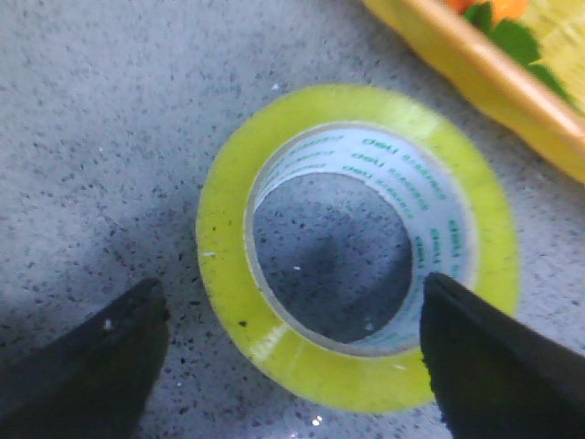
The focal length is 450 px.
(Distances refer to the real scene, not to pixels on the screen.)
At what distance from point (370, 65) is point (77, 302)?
166mm

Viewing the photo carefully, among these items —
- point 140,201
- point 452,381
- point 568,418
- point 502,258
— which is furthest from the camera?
point 140,201

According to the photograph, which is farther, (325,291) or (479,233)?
(325,291)

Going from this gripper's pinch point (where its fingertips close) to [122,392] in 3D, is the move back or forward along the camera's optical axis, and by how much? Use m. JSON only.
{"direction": "back", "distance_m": 0.027}

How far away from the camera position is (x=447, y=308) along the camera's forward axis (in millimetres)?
100

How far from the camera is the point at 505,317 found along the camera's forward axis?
0.299 feet

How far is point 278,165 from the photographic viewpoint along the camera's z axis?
160mm

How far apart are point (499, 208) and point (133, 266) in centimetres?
13.8

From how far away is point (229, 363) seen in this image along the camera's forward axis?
0.17 meters

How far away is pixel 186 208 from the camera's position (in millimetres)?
187

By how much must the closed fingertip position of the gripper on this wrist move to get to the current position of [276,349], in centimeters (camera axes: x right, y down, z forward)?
(-0.4, 1.0, 1.3)

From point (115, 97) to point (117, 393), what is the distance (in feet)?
0.47

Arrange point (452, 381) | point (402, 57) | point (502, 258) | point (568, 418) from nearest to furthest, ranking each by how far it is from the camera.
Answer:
point (568, 418), point (452, 381), point (502, 258), point (402, 57)

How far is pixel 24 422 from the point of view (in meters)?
0.06

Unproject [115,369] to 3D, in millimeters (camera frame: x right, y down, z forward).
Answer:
(-33, 32, 86)

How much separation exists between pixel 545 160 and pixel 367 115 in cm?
11.5

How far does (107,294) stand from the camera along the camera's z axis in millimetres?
173

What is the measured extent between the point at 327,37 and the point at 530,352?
0.18 metres

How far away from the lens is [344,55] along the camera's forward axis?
0.22 meters

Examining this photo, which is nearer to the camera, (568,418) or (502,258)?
(568,418)

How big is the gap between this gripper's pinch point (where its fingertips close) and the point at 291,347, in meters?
0.02

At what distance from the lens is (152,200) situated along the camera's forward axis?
18.6cm

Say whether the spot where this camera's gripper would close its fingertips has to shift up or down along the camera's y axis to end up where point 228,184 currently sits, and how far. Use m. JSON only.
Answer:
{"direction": "up", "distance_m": 0.038}

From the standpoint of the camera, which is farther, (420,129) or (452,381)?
(420,129)

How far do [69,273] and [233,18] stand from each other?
13.5cm

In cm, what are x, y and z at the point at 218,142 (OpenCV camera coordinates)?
(-3.3, -2.6, 19.7)

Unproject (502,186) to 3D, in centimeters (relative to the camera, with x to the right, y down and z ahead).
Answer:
(9.9, -0.7, 21.4)
